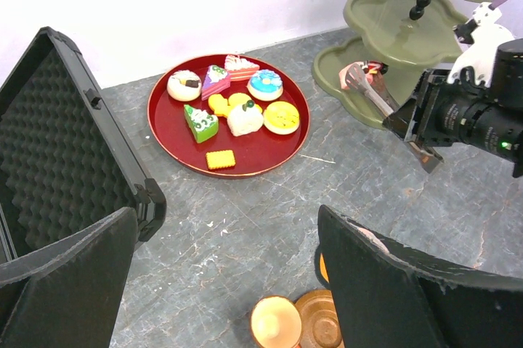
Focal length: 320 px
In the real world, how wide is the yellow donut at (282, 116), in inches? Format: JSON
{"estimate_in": 2.5}
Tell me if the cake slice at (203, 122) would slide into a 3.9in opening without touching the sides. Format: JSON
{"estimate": true}
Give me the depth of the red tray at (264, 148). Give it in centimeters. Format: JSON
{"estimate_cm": 57.0}
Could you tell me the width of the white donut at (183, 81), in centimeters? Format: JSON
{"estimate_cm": 6.4}
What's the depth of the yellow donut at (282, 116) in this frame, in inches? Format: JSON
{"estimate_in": 22.8}
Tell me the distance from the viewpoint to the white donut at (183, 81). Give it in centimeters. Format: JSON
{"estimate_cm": 59.9}
